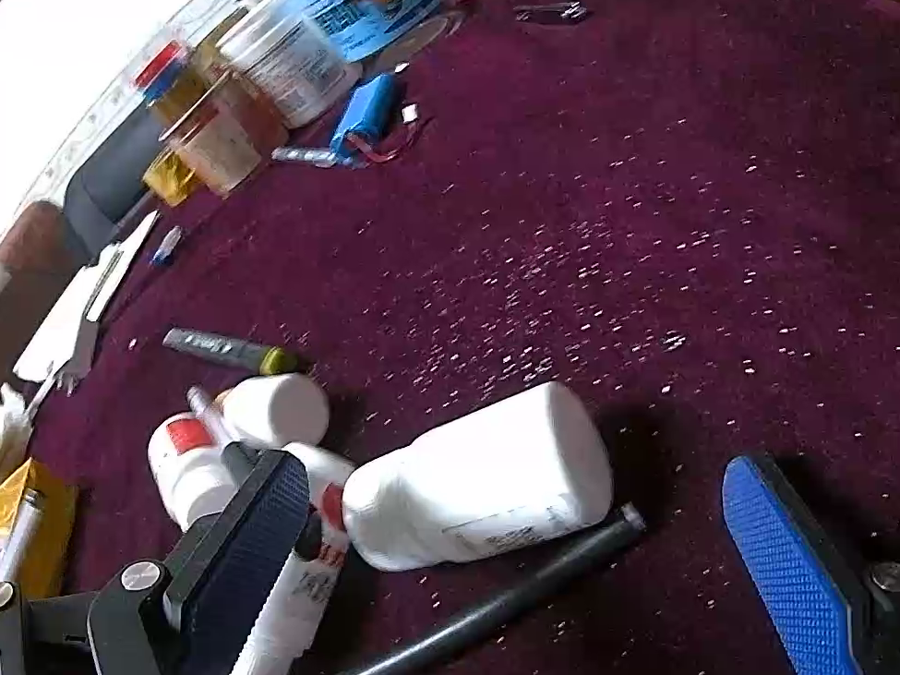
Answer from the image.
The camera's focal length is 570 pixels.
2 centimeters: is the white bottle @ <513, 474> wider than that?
Yes.
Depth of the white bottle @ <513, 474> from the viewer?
The camera is 11.6 centimeters from the white bottle @ <513, 474>.
